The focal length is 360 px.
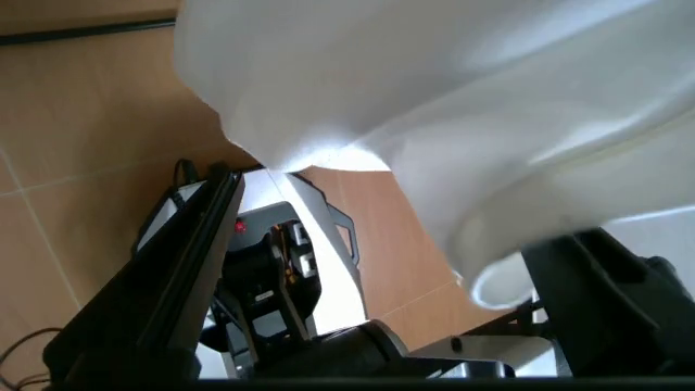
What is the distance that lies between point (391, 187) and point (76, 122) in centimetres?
96.4

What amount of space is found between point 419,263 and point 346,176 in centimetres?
50.2

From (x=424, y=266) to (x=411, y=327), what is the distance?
0.27 metres

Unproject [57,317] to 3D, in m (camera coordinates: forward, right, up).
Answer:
(0.921, -0.748, -0.321)

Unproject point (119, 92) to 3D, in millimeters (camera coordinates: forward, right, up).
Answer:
(901, -570, 261)

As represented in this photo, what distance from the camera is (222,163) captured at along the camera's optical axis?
1039mm

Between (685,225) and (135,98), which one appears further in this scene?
(685,225)

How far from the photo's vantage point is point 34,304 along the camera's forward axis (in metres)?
0.90

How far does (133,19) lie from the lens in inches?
34.68

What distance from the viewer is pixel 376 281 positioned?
1.37 m

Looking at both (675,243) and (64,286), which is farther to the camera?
(675,243)

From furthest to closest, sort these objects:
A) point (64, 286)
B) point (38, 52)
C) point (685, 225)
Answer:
point (685, 225)
point (64, 286)
point (38, 52)

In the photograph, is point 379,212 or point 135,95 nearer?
point 135,95

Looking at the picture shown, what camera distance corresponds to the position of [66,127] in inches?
34.07

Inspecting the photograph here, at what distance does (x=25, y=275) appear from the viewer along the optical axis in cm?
88.1

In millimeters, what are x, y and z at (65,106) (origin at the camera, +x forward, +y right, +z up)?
(856, -674, 214)

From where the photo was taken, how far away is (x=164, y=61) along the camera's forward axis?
3.051ft

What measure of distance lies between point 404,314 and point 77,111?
1287 millimetres

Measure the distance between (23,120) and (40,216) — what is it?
0.768 feet

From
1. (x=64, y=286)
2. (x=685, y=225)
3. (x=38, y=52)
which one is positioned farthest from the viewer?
(x=685, y=225)

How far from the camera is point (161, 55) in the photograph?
92.5cm

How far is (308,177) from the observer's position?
1175 mm

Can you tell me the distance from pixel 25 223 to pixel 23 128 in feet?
0.75
